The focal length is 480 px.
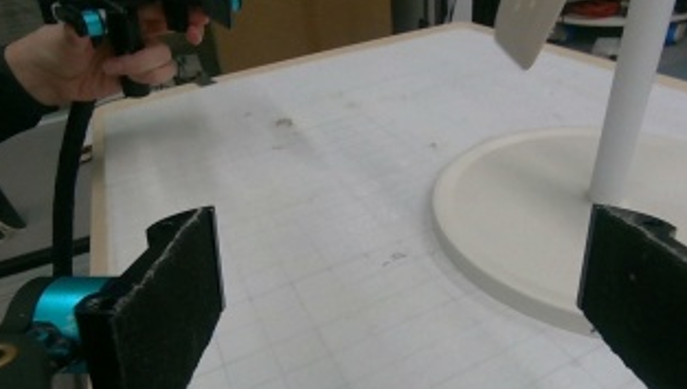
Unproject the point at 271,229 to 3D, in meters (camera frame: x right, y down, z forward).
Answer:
(-0.048, 0.024, 0.321)

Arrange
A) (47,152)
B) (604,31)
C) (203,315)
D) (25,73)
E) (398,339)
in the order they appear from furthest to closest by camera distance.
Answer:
(604,31) → (47,152) → (25,73) → (398,339) → (203,315)

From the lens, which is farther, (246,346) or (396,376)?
(246,346)

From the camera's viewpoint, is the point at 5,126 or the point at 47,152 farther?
the point at 47,152

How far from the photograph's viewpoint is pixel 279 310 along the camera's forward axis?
0.26 meters

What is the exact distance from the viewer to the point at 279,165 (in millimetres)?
399

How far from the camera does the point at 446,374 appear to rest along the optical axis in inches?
8.22

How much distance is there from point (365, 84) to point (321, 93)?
5.1cm

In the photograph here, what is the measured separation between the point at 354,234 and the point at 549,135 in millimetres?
177

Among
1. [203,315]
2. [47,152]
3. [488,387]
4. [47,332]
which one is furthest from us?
[47,152]

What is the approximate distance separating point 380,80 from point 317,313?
0.36 metres

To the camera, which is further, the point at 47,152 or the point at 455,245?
the point at 47,152

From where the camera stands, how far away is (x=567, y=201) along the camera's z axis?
29.1 cm

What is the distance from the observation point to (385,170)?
372 mm

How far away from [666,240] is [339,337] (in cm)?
17.7

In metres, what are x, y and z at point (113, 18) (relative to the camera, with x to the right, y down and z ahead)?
(-0.149, -0.113, 0.314)

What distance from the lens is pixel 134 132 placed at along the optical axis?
49.6cm

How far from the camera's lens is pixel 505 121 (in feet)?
1.38

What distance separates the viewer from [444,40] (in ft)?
2.17

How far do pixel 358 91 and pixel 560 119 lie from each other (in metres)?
0.21

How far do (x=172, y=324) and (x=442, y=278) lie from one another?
7.97 inches

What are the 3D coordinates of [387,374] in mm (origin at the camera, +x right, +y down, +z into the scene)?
(20, 82, 212)

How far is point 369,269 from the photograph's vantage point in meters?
0.28
